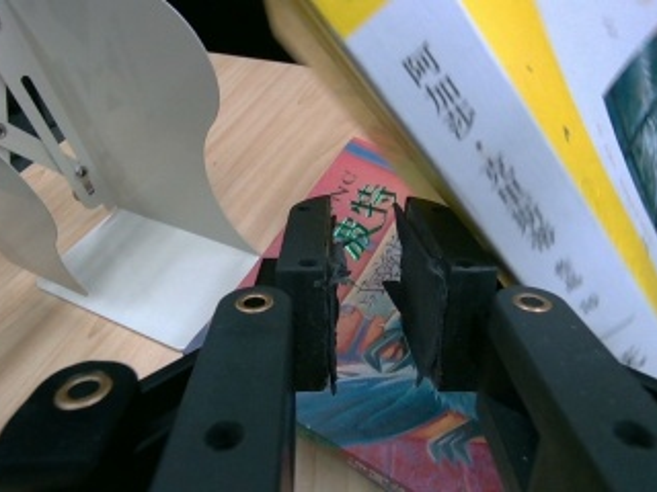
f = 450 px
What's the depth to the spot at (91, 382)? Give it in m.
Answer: About 0.063 meters from the camera.
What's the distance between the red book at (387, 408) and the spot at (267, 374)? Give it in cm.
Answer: Straight line: 14.3 centimeters.
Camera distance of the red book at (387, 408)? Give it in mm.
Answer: Somewhere near 189 millimeters.
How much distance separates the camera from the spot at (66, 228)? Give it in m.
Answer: The camera is 0.344 meters from the spot at (66, 228).
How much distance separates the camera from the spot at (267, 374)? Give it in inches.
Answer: The depth is 2.4 inches.
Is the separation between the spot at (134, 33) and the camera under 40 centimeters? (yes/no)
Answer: Yes.
